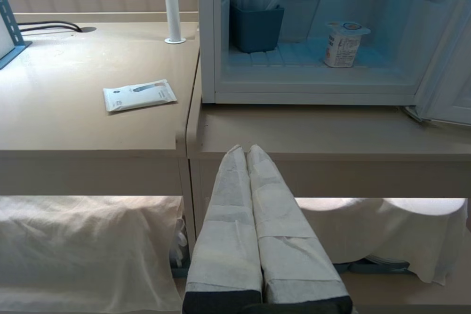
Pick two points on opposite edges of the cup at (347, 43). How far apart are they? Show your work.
True span ≈ 7.3 cm
Edge pixels: (346, 67), (348, 22)
Span in the image = √((348 − 346)² + (67 − 22)²) = 45 px
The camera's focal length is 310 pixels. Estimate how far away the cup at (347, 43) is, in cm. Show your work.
Depth = focal length × true span / span in the image = 310 × 7.3 / 45 = 50.3 cm
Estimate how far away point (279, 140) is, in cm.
46.7
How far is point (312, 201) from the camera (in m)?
0.713
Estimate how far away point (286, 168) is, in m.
0.468
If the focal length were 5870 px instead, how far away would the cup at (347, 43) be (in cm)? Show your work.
Depth = focal length × true span / span in the image = 5870 × 7.3 / 45 = 952.2 cm
